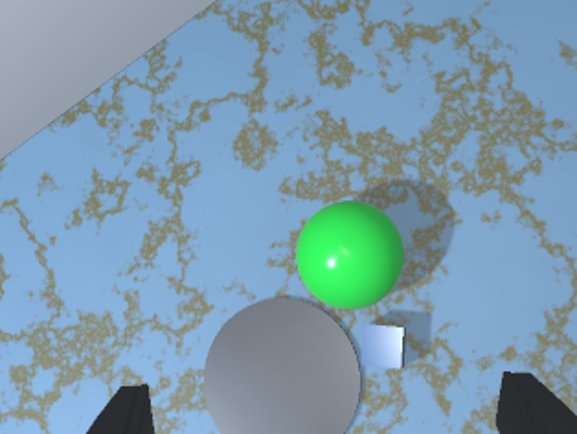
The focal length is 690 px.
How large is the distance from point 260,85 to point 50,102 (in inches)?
22.48

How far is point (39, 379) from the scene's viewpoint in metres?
0.425

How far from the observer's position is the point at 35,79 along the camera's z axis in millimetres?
851

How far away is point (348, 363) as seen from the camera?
379mm

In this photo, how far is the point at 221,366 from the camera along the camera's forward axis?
396 millimetres

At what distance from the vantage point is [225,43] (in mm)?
432

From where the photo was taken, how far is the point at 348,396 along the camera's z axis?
37.7 cm

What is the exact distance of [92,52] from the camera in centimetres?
86.7

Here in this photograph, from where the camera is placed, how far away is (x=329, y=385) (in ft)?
1.246

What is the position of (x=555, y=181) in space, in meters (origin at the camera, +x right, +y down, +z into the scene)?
(0.145, -0.019, 0.373)

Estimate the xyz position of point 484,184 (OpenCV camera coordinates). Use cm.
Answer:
(10.8, -1.8, 38.1)
